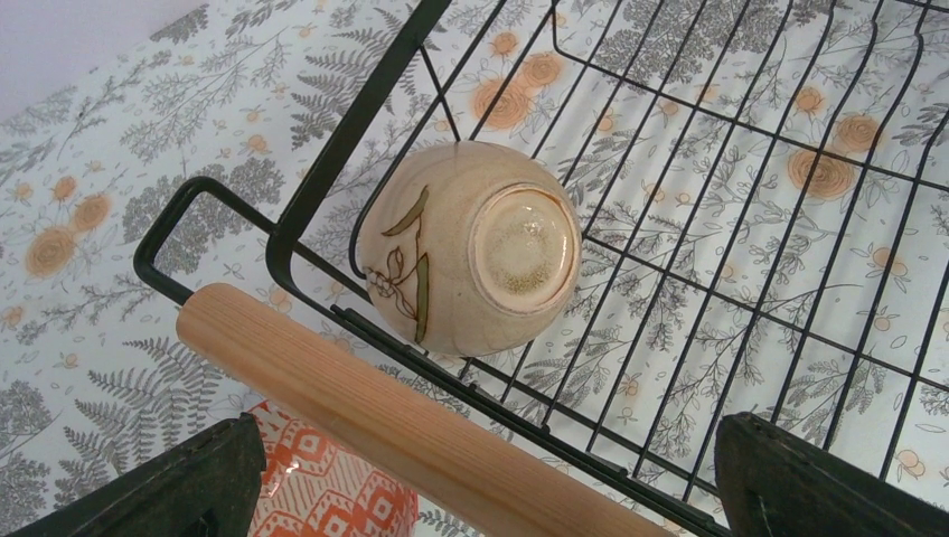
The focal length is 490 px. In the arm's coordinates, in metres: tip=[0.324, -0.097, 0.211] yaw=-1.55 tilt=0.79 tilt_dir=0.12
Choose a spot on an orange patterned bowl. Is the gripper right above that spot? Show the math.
Orange patterned bowl: at (323, 481)
Going straight down, the gripper lands at: (523, 444)
Offset right in the picture ≈ -0.116 m
Offset up in the picture ≈ -0.020 m
Picture right, in the arm's axes = (cos(yaw), sin(yaw)) = (cos(-1.55), sin(-1.55)) = (0.021, -1.000)
Picture up, in the arm's axes = (-sin(yaw), cos(yaw)) = (1.000, 0.021)
Move = offset right * picture right + offset up * picture up = -0.116 * (0.021, -1.000) + (-0.020) * (1.000, 0.021) = (-0.022, 0.116) m
New position = tip + move = (0.324, -0.097) + (-0.022, 0.116) = (0.302, 0.019) m
Distance to move = sqrt((-0.022)^2 + 0.116^2) = 0.118 m
Lined up (within 0.02 m)? 0.118 >= 0.02, so no
